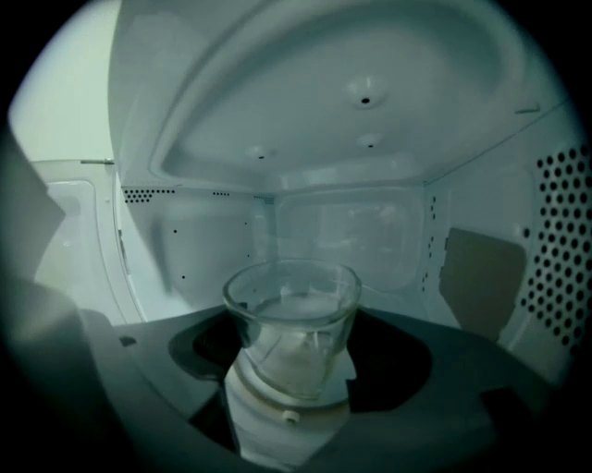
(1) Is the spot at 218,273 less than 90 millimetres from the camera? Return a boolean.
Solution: False
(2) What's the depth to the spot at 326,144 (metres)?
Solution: 0.138
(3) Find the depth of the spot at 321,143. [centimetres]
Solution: 13.7
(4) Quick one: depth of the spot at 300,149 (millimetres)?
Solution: 149
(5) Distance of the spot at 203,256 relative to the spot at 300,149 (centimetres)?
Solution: 20.1
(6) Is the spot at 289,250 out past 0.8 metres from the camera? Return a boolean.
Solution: False
